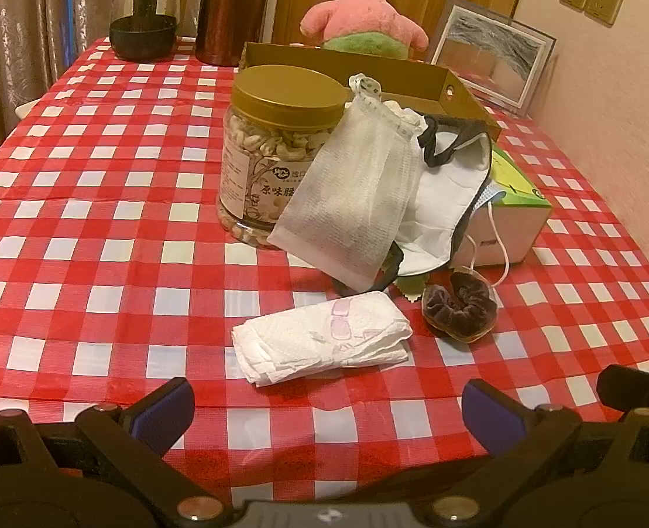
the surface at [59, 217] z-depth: 36 cm
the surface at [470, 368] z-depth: 32 cm
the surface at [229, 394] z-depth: 27 cm
